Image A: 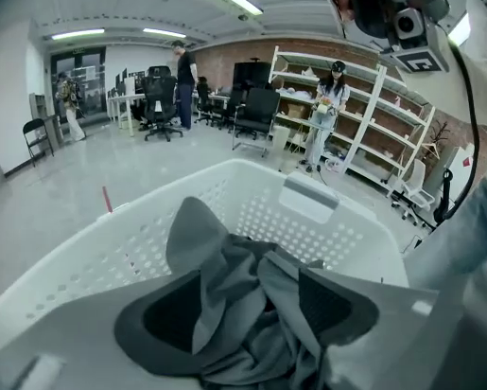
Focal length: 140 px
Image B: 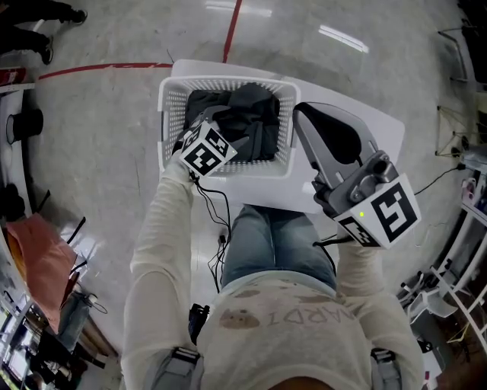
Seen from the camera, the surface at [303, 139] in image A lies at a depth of 2.60 m.
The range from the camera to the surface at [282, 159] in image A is 2.24 m.
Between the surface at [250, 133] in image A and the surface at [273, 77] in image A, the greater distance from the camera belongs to the surface at [250, 133] in image A.
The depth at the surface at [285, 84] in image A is 2.74 m.
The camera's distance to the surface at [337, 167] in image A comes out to 2.17 m.
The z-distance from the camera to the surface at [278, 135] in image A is 2.53 m.
